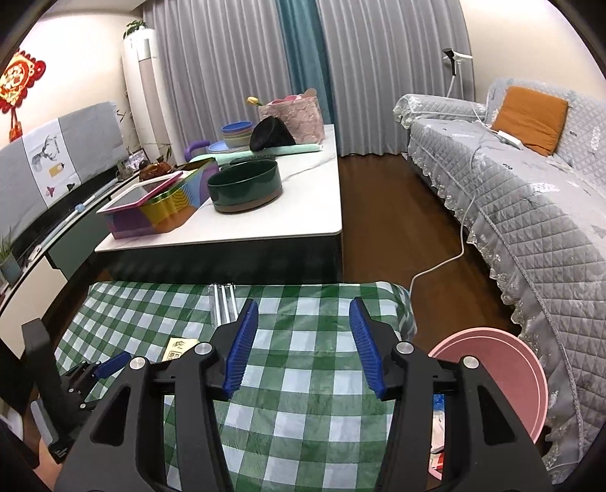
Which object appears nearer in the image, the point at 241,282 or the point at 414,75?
the point at 241,282

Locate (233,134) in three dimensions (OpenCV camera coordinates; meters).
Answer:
(-0.255, -0.417, 0.756)

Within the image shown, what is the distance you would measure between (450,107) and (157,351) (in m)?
1.915

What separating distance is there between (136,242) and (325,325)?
15.97 inches

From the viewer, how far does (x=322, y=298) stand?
13.53 inches

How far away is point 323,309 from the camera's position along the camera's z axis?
32.7cm

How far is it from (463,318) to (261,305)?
63.5 cm

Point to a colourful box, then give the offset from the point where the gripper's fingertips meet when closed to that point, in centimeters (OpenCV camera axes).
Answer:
(159, 210), offset (-26.8, -10.7, 24.1)

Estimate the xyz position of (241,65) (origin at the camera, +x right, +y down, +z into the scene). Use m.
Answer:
(-0.552, -1.648, 1.556)

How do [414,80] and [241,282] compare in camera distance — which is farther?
[414,80]

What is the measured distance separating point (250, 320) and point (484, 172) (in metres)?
0.852

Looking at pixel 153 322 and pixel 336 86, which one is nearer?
pixel 153 322

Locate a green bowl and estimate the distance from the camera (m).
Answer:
(245, 189), 0.382 m

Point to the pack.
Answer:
[181,348]

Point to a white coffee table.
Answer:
[265,223]

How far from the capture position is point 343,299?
33.7 cm

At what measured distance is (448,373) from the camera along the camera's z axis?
6.3 centimetres

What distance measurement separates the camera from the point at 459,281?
2.313 feet

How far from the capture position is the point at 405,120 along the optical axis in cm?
128.9

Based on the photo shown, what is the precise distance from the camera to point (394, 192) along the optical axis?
1342 millimetres

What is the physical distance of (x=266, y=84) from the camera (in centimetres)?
167.2

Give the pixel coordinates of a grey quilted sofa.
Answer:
(530, 197)

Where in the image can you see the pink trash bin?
[504,379]
